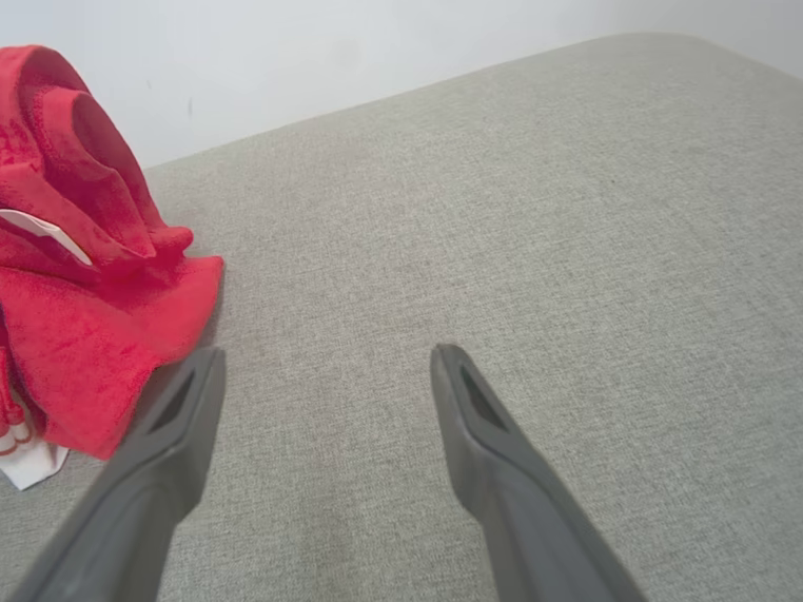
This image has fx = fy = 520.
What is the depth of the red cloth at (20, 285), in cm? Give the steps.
Physical span ≈ 14.7 cm
Opposite edges: (19, 422), (22, 48)
Apparent span = √((22 - 19)² + (422 - 48)²) = 374 px
Distance from the camera = focal length × physical span / apparent span = 520 × 14.7 / 374 = 20.4 cm
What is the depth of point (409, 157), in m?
0.335
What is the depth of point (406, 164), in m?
0.327
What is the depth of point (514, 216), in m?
0.266
